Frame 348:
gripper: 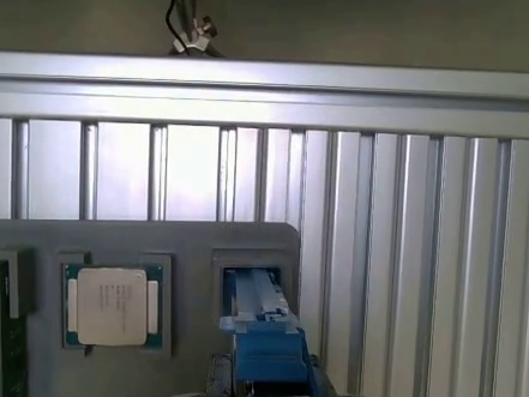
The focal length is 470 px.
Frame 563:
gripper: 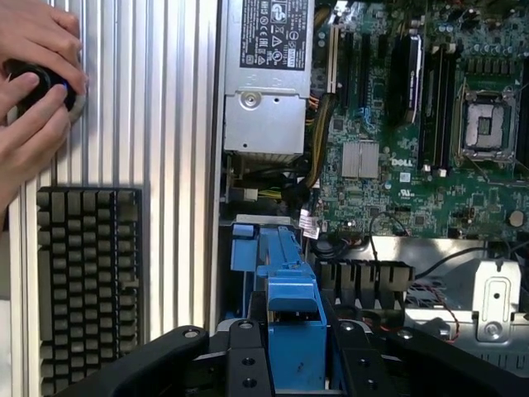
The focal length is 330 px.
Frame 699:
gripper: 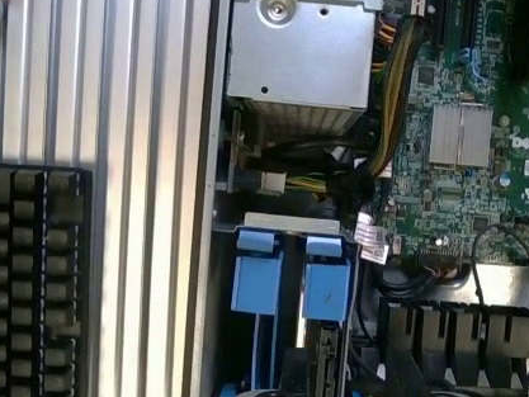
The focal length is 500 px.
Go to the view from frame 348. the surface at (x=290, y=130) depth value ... 275 millimetres
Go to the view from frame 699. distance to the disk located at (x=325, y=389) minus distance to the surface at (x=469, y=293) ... -137 millimetres
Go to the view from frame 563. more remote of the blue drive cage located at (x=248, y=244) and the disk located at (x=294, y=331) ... the blue drive cage
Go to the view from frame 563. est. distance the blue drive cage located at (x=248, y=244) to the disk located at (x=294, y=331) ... 162 millimetres
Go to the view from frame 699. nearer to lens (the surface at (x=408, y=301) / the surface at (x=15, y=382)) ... the surface at (x=408, y=301)
